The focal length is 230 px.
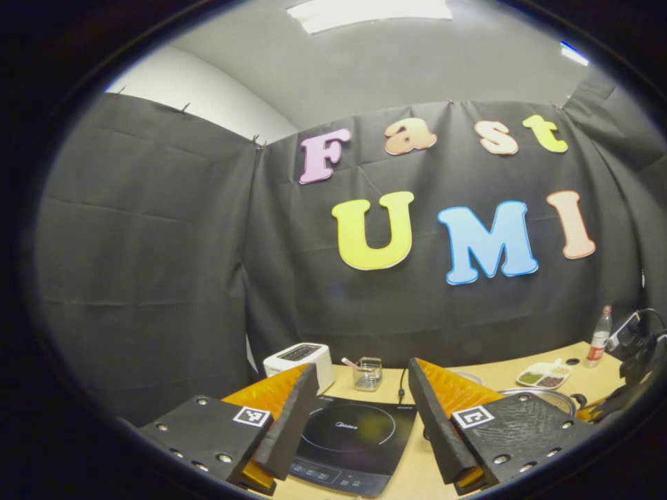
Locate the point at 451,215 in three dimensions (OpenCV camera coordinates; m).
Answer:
(0.449, -0.154, 0.756)

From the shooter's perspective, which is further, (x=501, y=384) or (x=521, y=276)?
(x=521, y=276)

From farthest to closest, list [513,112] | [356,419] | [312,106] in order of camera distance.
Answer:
[312,106]
[513,112]
[356,419]

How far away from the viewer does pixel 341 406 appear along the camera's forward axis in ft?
1.457

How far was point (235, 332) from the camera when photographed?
961 millimetres

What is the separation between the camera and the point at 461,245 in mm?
725

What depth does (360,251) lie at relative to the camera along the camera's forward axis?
2.907 ft

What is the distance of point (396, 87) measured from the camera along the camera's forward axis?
6.001ft

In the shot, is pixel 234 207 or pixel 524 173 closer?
pixel 524 173

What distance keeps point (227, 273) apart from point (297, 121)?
2.660m

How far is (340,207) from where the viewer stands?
3.192 feet

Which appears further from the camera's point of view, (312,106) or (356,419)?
(312,106)

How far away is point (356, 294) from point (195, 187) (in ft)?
3.314

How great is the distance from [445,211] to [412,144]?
43.1cm

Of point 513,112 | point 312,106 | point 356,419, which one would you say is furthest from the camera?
point 312,106

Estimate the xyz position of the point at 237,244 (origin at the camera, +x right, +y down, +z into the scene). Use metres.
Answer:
(-0.517, -0.034, 1.123)

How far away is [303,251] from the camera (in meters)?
1.008

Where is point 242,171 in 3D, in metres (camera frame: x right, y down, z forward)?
(-0.595, -0.557, 1.254)

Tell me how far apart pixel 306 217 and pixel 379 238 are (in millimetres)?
381

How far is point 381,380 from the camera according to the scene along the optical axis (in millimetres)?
627

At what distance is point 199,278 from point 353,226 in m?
0.764

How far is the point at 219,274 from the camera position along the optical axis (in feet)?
3.259

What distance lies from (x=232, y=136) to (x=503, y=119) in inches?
65.06
